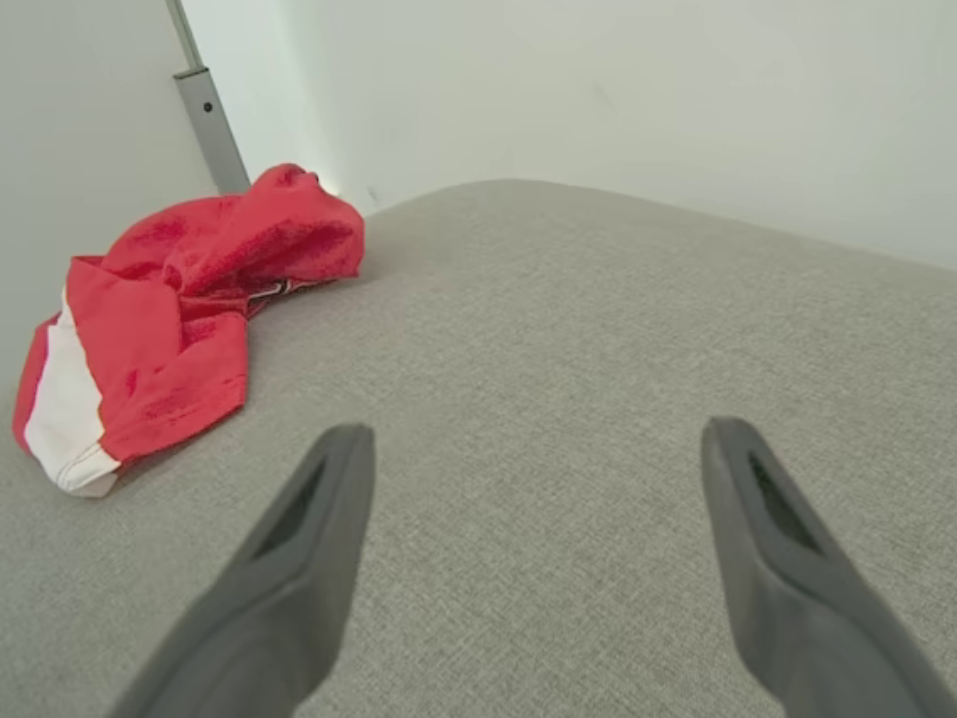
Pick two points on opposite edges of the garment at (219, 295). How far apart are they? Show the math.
Real span ~ 20.4 cm
Opposite edges: (13, 420), (358, 212)
Apparent span = sqrt((358 - 13)**2 + (420 - 212)**2) = 403 px
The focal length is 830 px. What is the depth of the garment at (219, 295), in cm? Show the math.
Depth = focal length * real span / apparent span = 830 * 20.4 / 403 = 42.0 cm
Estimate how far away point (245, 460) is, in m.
0.34
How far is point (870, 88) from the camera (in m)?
0.56
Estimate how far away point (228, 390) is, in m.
0.38
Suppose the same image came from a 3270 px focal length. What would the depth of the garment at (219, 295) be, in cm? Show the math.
Depth = focal length * real span / apparent span = 3270 * 20.4 / 403 = 165.5 cm
